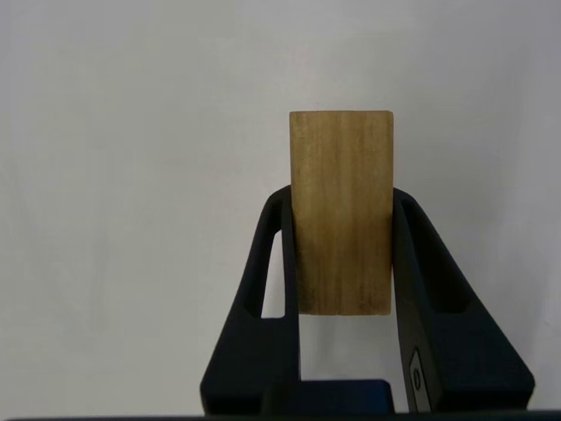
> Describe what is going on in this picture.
A black two-fingered gripper is holding a rectangular brown block between its fingers. Behind it is a plain, pale grey surface with nothing else on it.
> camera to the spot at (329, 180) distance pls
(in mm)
106 mm.
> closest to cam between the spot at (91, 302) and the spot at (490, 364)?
The spot at (490, 364).
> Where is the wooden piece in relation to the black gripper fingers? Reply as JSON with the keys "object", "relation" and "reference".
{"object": "wooden piece", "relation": "between", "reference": "black gripper fingers"}
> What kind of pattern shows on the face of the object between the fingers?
Wood grain
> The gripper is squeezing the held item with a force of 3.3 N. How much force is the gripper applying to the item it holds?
3.3 N
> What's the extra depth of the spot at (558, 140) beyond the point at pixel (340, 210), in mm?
32 mm.
